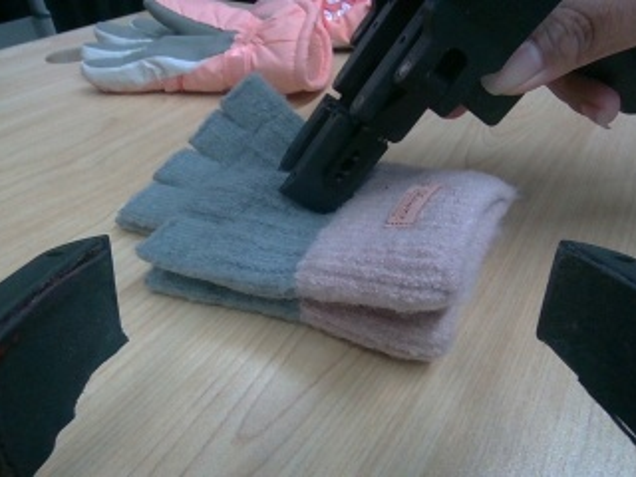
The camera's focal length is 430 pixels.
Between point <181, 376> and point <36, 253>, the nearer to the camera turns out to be point <181, 376>.
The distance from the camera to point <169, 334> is 6.1 inches.
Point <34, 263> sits 2.9 inches from the camera.
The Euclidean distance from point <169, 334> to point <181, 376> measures 0.8 inches.
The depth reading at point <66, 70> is 14.7 inches.
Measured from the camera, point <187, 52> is 12.3 inches away.
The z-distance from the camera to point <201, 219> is 6.9 inches.
